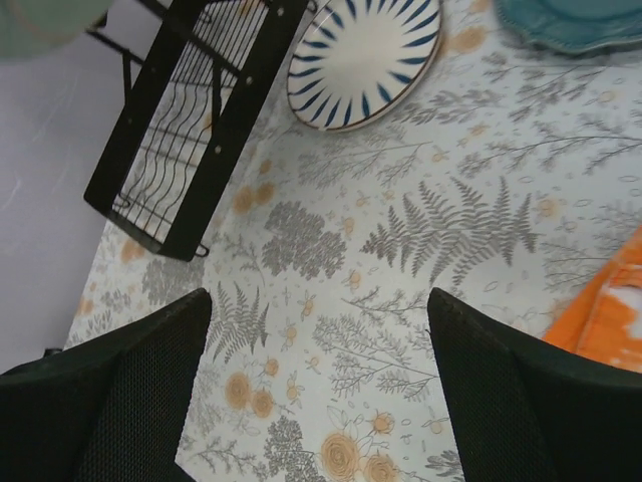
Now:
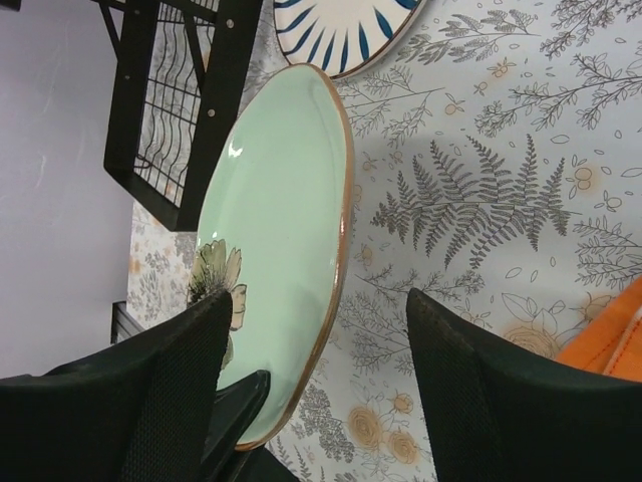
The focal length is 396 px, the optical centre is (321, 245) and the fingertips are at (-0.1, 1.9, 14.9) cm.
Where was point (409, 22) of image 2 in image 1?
[406, 92]
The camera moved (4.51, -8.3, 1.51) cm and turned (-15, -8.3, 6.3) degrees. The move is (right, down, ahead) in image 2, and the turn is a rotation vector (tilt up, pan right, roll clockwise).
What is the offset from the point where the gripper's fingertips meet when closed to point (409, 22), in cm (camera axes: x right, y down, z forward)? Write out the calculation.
In image 1: (406, 92)
Lens distortion: small
Corrected for the turn = (406, 92) rotated by (15, 8.3, -6.3) degrees = (460, -69)
Parallax in y = -69 - 22 = -91 px
Pixels from centre = -69 - 245 = -314 px
Depth = (focal length × move down - pixels from centre × move ahead) / parallax = (396 × (-8.3) - (-314) × 1.51) / (-91) = (-3286.8 - (-474.14)) / (-91) = -2812.66 / (-91) = 30.9 cm
Right of the camera ≈ 7.0 cm
Down from the camera ≈ -17.6 cm
From the fingertips = (right, down, depth) - fingertips = (7.0, -17.6, 30.9) - (-0.1, 1.9, 14.9) = (7.1, -19.5, 16.0) cm
Between the fingers? no
